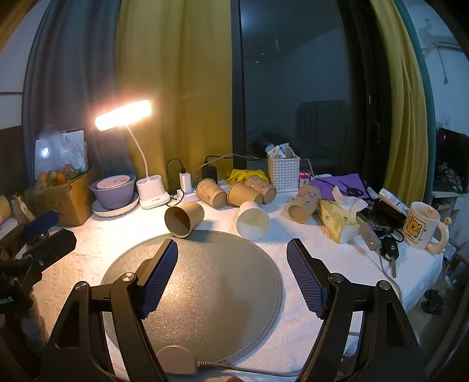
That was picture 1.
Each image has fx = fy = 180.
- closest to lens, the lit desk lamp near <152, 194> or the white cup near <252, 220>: the white cup
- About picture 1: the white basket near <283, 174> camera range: 579 mm
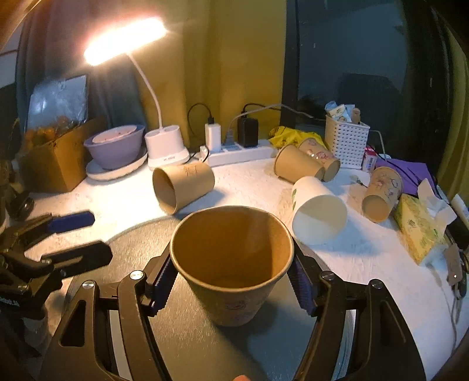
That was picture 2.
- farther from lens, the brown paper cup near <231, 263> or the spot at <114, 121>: the spot at <114, 121>
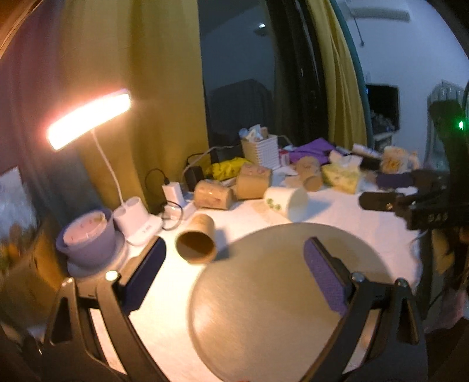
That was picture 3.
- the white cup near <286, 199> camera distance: 348 mm
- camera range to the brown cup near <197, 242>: 346 mm
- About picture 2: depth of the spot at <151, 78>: 302 mm
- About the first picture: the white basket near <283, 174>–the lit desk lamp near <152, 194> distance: 434 mm
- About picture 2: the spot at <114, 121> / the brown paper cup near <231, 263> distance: 503 mm
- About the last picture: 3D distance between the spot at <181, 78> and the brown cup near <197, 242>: 376 mm
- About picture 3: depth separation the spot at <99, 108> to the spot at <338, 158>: 240 mm
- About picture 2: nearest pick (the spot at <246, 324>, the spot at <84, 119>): the spot at <246, 324>
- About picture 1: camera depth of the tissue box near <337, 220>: 337 mm
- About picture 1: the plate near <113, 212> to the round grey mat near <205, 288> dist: 380 mm
